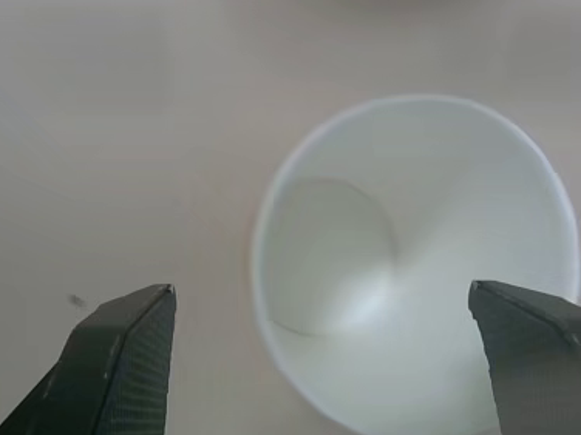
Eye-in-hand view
Measured point to point, the surface at (578, 434) and the surface at (532, 330) are 1.6 centimetres apart.
Straight-line distance, the surface at (269, 76) to the surface at (513, 303): 13.7 centimetres.
The surface at (269, 76) lies at roughly 20.6 centimetres from the camera.
The real-world distance between the surface at (461, 43) and the surface at (161, 426) is approximately 17.6 centimetres.
From the look of it, the surface at (461, 43) is 21.6 centimetres from the camera.
Of the surface at (578, 434) and the surface at (68, 229), the one sitting further away is the surface at (68, 229).
From the viewpoint of this photo, the surface at (161, 426) is 8.7 centimetres away.
